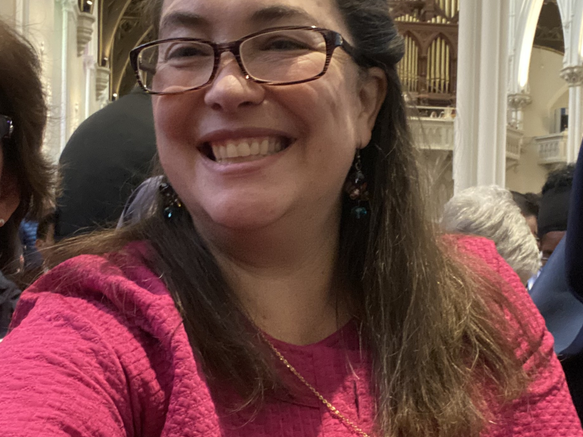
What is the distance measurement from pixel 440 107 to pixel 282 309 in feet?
59.1

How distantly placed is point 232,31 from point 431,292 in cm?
44

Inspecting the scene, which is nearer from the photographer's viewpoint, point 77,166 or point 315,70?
point 315,70

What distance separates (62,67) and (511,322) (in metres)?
13.9

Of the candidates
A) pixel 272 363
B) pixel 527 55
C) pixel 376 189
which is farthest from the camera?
pixel 527 55

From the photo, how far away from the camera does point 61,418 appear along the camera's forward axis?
78 cm

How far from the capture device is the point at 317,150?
1.12 meters

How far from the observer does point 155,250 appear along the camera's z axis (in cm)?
110

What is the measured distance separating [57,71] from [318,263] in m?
13.0

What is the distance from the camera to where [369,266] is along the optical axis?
4.00ft

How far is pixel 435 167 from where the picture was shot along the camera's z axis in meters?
1.52

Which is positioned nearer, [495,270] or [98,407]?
[98,407]

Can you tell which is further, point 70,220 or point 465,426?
point 70,220

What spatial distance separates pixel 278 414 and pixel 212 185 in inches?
11.8

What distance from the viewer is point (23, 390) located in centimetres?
79

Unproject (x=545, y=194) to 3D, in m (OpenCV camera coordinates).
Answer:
(1.13, -0.10, 3.82)

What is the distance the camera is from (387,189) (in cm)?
129

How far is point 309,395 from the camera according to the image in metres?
1.03

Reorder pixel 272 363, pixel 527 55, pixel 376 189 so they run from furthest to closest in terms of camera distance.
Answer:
1. pixel 527 55
2. pixel 376 189
3. pixel 272 363

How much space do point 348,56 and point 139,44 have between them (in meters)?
0.29

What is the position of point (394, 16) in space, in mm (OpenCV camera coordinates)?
(150, -294, 1270)

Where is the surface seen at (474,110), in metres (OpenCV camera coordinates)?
(1.69, -0.99, 7.98)

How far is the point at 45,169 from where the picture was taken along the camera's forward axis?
58.0 inches
